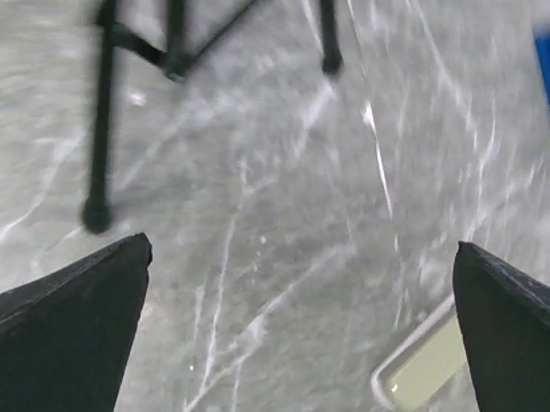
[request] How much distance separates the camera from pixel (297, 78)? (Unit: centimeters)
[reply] 41.5
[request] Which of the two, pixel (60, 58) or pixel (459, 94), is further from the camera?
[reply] pixel (459, 94)
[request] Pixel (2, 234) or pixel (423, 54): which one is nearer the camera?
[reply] pixel (2, 234)
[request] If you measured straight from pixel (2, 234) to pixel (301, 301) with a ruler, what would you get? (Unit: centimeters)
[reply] 19.5
